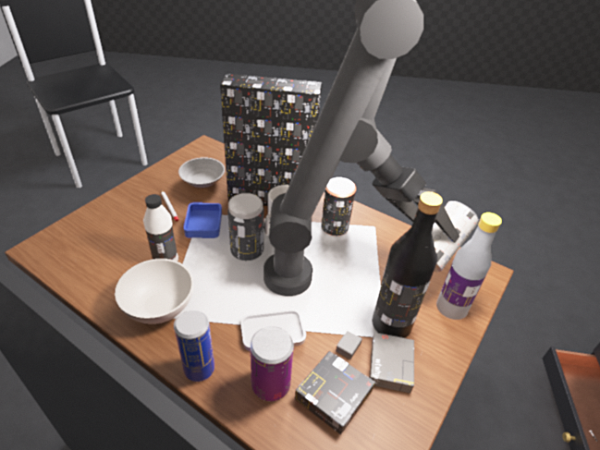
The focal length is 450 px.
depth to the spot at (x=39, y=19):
2188 mm
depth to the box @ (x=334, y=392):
723 mm
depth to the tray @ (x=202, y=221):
1049 mm
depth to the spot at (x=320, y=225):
1066 mm
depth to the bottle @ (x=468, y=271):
799 mm
